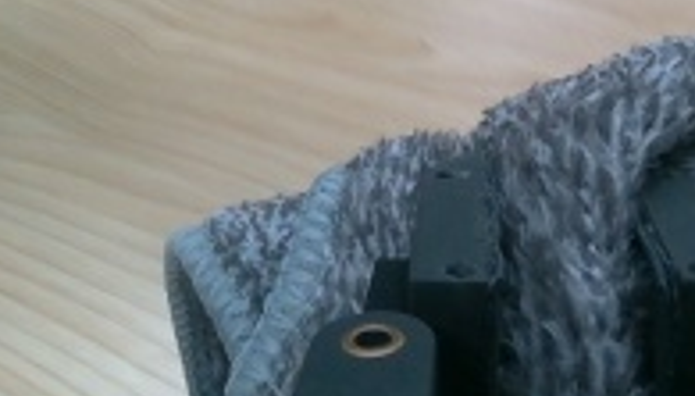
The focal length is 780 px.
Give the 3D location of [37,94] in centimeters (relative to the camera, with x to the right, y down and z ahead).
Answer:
(-10.5, -3.6, 29.0)

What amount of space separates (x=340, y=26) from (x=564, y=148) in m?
0.221

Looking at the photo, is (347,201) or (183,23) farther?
(183,23)

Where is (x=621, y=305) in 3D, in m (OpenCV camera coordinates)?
(0.029, 0.011, 0.078)

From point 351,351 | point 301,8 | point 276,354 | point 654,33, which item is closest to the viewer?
point 351,351

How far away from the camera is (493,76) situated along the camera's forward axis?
265 mm

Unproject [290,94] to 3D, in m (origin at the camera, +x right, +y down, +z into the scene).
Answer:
(-0.018, -0.036, 0.272)

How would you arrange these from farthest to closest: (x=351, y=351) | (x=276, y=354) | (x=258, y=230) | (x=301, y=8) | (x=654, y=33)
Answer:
(x=301, y=8)
(x=654, y=33)
(x=258, y=230)
(x=276, y=354)
(x=351, y=351)

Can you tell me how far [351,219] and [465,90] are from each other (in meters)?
0.162

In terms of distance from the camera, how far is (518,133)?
0.298 feet

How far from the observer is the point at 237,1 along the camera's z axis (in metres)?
0.319

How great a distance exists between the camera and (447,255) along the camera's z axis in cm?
7.9

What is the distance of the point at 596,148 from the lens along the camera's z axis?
0.086 meters

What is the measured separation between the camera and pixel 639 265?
81 mm

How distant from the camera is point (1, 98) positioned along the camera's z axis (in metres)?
0.291

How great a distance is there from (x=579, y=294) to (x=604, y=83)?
29mm

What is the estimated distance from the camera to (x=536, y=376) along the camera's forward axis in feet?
0.255

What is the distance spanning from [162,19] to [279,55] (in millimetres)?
56

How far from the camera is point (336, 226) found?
0.365 ft

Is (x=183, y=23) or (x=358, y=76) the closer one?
(x=358, y=76)

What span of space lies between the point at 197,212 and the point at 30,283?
4.7 centimetres

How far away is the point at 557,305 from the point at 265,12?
252 mm

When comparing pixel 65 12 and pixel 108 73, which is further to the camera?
pixel 65 12
